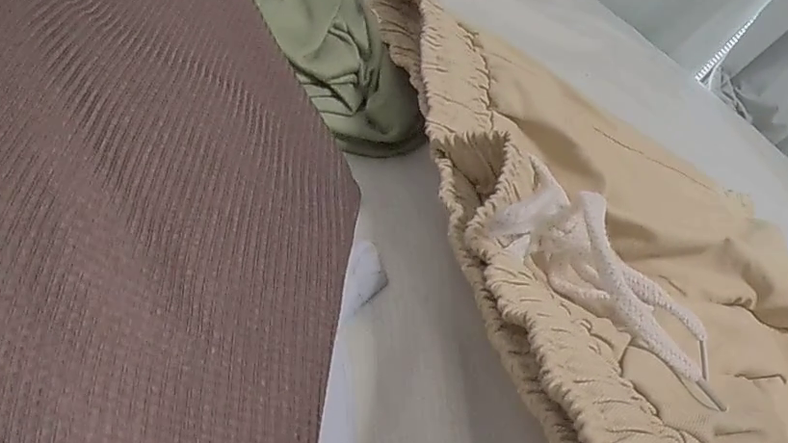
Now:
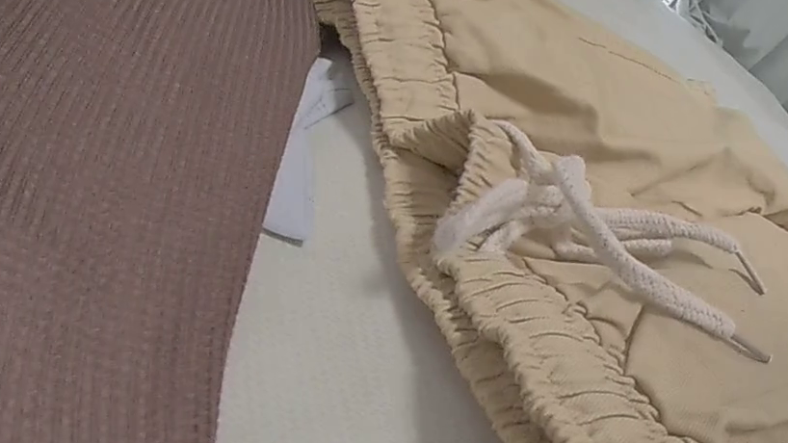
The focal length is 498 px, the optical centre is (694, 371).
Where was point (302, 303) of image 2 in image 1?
out of view
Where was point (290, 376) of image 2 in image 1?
out of view
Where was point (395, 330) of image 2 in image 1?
out of view
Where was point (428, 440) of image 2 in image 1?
out of view
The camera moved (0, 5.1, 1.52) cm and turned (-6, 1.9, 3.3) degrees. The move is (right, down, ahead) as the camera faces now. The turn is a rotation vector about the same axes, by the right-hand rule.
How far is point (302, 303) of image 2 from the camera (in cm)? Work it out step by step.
Match in image 1: out of view, so can't triangulate
Depth ≈ 9.7 cm
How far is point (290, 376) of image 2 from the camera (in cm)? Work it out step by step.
Match in image 1: out of view, so can't triangulate
Depth ≈ 8.6 cm
